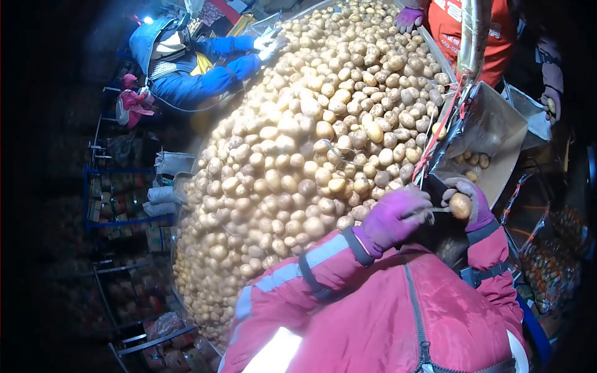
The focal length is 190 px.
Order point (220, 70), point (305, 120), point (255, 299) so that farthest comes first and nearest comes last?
1. point (220, 70)
2. point (305, 120)
3. point (255, 299)

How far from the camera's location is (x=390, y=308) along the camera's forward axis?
0.196 m

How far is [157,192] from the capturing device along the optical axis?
2.309m

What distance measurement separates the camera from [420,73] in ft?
1.543

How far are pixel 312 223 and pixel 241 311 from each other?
1.056 feet

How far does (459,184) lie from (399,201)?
0.170 meters

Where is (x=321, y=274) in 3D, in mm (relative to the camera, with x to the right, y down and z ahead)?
(20, 138, 293)

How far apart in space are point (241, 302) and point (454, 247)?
92.2 centimetres

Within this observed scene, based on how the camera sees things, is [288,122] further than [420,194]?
Yes

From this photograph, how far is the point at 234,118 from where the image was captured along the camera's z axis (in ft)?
2.001

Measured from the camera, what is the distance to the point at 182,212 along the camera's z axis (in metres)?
0.983

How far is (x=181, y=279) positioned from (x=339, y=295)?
0.909 metres

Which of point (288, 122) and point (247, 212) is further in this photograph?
point (247, 212)

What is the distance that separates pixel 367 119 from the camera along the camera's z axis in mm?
492

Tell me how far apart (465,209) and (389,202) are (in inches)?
7.24

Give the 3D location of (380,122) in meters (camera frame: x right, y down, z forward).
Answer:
(0.198, -0.189, 0.479)

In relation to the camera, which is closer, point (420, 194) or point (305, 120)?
point (420, 194)

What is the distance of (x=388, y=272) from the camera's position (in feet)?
0.968

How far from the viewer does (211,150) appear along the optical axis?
596 mm

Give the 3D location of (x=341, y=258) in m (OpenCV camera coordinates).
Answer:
(0.051, 0.107, 0.288)

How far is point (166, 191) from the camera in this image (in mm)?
2422

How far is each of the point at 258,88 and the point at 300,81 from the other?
200mm

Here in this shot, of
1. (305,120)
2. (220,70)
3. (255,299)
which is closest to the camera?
(255,299)
